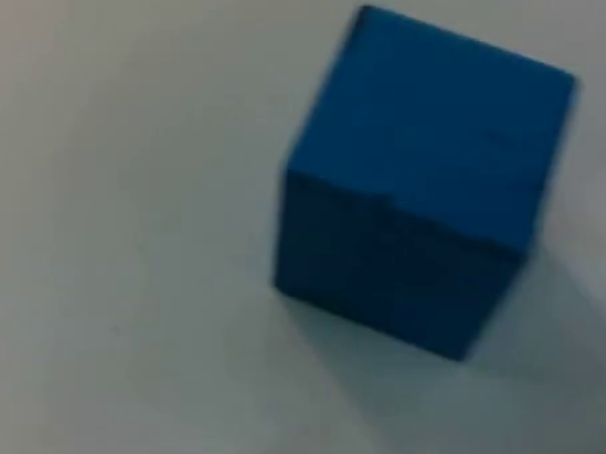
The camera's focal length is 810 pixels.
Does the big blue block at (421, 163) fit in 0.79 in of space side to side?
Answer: No.
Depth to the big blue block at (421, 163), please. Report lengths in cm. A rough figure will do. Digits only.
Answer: 15
